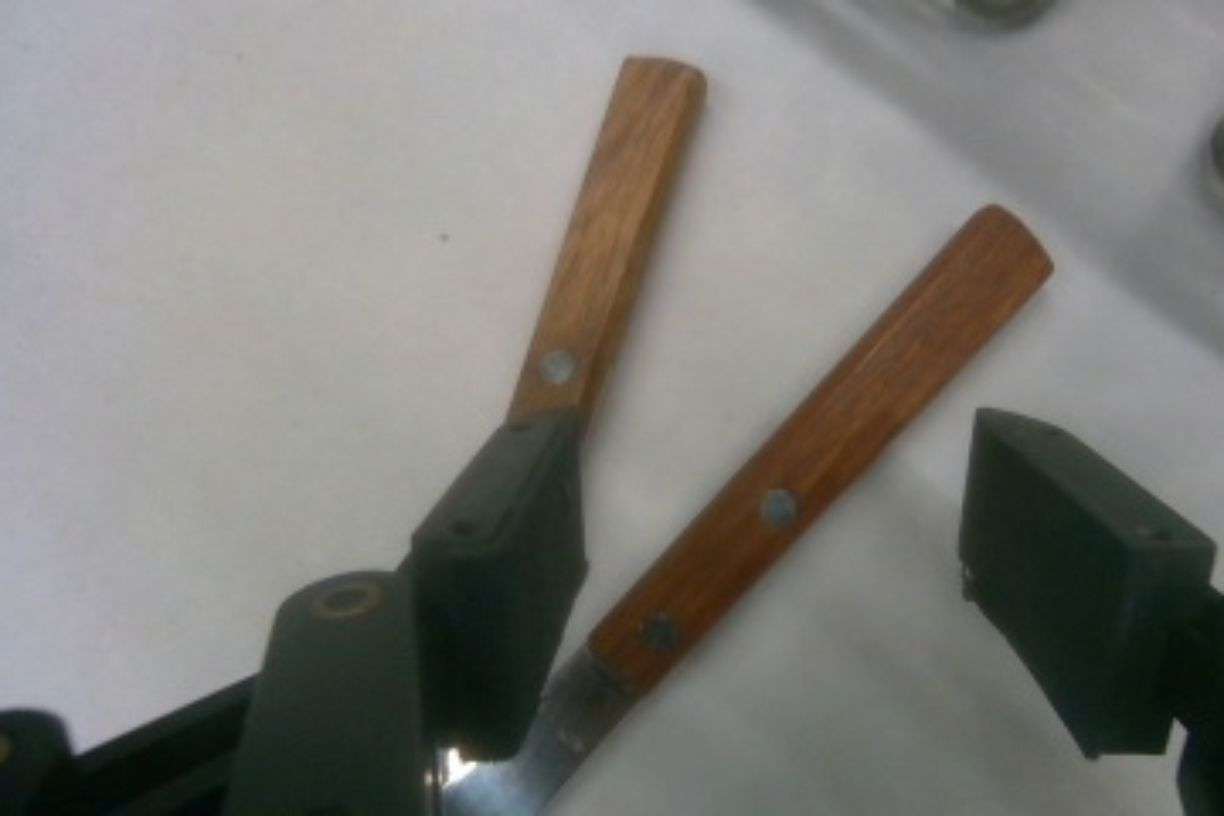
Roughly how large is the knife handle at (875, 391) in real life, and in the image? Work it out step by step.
Actual size: about 9.8 cm
Opposite edges: (612, 676), (1026, 230)
Apparent size = sqrt((1026 - 612)^2 + (676 - 230)^2) = 609 px
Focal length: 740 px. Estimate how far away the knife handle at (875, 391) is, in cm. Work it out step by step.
Distance from the camera = focal length * actual size / apparent size = 740 * 9.8 / 609 = 11.9 cm
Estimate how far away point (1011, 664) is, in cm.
12.0
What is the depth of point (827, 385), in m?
0.121
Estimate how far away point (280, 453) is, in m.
0.141
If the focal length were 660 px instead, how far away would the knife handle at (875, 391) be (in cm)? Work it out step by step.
Distance from the camera = focal length * actual size / apparent size = 660 * 9.8 / 609 = 10.6 cm
